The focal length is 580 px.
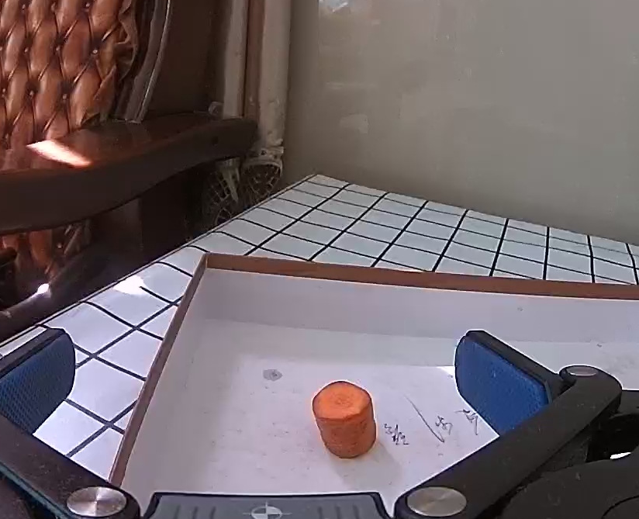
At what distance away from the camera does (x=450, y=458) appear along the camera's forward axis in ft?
0.89

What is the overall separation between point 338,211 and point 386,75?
19.4 cm

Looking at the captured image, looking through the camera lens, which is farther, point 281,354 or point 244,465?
point 281,354

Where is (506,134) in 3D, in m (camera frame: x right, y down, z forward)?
(0.217, -0.138, 0.631)

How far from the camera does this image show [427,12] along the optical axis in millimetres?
618

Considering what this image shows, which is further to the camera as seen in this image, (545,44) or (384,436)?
(545,44)

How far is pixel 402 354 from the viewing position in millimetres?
352

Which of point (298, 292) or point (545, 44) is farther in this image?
point (545, 44)

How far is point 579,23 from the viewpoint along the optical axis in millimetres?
555

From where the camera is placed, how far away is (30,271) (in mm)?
592

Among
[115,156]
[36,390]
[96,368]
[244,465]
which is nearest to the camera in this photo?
[36,390]

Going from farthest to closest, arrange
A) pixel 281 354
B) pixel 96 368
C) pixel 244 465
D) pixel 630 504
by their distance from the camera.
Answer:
pixel 281 354
pixel 96 368
pixel 244 465
pixel 630 504

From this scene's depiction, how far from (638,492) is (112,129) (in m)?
0.54

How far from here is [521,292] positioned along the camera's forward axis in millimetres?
366

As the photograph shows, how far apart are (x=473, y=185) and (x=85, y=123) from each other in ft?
1.45

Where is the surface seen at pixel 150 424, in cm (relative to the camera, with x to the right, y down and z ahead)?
(-7.0, 7.1, 23.2)

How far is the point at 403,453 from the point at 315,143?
0.52 m

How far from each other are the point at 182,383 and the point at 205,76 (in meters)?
0.48

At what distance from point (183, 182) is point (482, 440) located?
44.3cm

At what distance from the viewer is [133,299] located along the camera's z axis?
1.253 feet

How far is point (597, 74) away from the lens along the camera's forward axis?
56.6 centimetres

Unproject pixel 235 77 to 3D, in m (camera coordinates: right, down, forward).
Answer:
(-0.101, -0.221, 0.678)

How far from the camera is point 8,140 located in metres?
0.60
